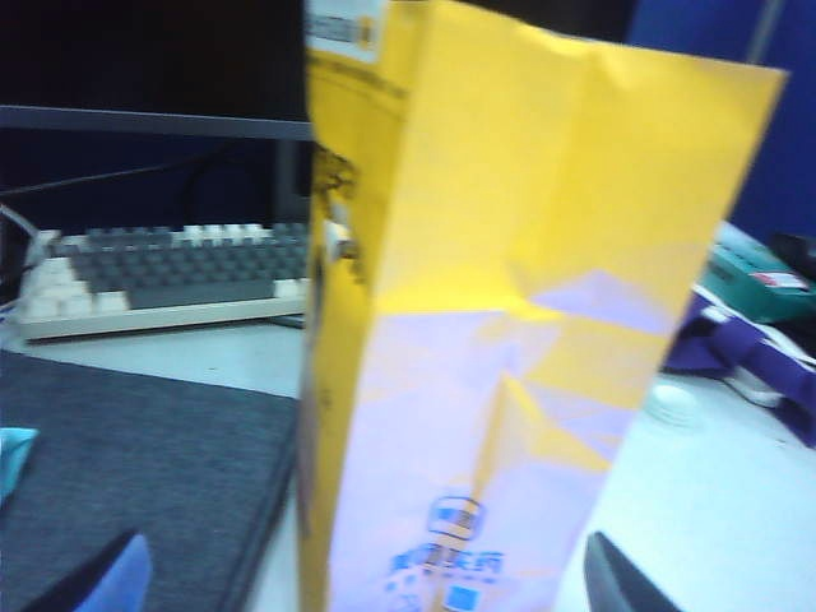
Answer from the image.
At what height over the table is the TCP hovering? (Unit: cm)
18.8

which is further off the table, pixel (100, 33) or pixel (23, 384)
pixel (100, 33)

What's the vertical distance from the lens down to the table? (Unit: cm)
26.5

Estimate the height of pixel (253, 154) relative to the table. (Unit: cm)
9.7

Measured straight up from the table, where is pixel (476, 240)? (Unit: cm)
21.4

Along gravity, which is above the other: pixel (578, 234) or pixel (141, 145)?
pixel (578, 234)

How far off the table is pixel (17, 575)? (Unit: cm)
0.0

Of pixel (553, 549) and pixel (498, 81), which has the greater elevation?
pixel (498, 81)

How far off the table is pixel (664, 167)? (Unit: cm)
24.1

